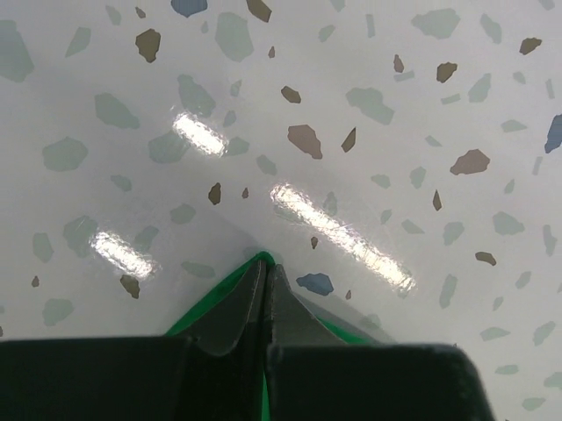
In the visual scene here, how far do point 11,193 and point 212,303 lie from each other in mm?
103

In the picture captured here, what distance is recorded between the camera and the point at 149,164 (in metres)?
0.16

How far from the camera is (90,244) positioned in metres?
0.16

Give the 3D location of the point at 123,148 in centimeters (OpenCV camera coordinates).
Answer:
(-7.4, -2.9, 15.5)

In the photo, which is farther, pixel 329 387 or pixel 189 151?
pixel 189 151

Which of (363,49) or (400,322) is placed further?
(400,322)

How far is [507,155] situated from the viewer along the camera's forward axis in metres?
0.18

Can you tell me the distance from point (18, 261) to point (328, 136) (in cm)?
15.6

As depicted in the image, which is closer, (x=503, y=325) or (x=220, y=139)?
(x=220, y=139)

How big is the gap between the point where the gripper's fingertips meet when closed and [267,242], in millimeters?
24

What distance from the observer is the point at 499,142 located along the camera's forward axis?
0.590 ft

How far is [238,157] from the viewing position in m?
0.16

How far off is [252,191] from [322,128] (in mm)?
46

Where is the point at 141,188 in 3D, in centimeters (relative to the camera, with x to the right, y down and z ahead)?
(-6.7, -1.2, 15.8)

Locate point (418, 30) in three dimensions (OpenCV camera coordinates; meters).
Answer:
(0.065, -0.090, 0.166)

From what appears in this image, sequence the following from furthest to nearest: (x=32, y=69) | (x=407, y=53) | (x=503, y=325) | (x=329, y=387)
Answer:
(x=503, y=325), (x=407, y=53), (x=32, y=69), (x=329, y=387)

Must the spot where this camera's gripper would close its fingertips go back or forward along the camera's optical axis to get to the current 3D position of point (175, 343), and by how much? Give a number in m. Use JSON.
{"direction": "back", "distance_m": 0.114}

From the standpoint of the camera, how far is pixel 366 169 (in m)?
0.17

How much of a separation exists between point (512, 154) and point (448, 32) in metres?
0.07

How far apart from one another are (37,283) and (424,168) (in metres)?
0.20

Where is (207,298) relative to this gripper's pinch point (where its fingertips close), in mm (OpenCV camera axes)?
(-31, 18, 21)

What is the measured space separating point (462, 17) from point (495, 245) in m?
0.12

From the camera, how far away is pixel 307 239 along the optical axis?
0.17m

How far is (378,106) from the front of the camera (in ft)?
0.55

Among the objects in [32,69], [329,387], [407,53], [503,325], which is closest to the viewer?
[329,387]

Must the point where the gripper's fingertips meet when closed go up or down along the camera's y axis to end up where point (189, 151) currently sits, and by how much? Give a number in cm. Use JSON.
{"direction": "up", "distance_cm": 5.3}

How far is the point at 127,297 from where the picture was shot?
0.16 meters
